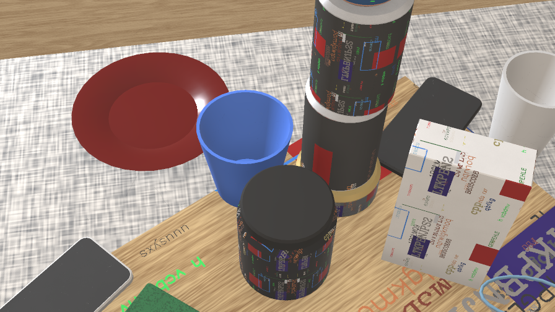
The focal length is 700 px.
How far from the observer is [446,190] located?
1.819ft

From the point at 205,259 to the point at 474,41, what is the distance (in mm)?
437

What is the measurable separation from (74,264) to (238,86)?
27.9cm

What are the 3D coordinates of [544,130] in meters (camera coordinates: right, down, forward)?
(0.261, -0.025, 0.679)

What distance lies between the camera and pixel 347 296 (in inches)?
25.32

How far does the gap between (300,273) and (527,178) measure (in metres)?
0.201

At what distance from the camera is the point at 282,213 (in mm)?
575

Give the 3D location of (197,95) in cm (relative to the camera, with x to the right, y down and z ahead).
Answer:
(-9.0, -6.9, 78.7)

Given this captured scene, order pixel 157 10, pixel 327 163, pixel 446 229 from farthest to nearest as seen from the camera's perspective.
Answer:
pixel 157 10
pixel 327 163
pixel 446 229

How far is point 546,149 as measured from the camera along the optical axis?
0.754m

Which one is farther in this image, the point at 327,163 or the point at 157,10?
the point at 157,10

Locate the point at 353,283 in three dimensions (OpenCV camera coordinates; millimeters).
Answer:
(71, 119, 652)

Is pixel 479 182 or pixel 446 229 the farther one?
pixel 446 229

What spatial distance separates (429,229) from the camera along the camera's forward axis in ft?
1.976

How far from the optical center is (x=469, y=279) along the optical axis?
2.100 ft

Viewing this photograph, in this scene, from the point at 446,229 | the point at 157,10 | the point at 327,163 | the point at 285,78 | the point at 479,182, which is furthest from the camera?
the point at 157,10

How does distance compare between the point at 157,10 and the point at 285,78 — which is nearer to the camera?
the point at 285,78

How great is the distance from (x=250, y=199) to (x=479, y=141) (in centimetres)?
19.1

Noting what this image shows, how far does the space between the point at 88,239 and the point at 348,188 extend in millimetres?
253

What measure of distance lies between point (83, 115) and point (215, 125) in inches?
6.62

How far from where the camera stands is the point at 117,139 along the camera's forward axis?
749 millimetres

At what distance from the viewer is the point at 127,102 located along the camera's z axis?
2.567ft

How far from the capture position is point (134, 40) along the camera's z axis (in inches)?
42.00
